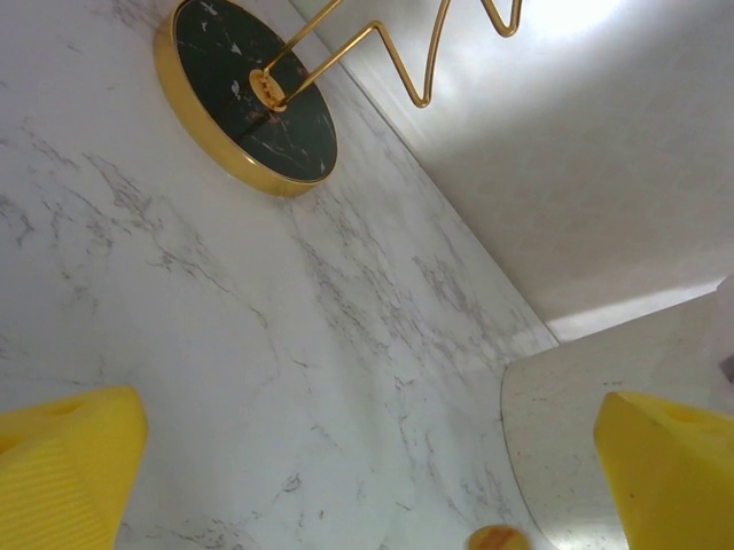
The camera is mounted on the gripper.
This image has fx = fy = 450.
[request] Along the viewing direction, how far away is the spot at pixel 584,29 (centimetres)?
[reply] 44.8 centimetres
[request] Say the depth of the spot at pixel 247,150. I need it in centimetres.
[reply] 28.9 centimetres
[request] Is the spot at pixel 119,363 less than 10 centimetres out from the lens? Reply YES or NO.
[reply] NO
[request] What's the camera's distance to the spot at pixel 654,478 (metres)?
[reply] 0.079 metres
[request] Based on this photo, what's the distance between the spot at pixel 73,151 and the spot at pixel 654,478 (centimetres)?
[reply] 25.7 centimetres
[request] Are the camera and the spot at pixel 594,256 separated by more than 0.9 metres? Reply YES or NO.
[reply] NO
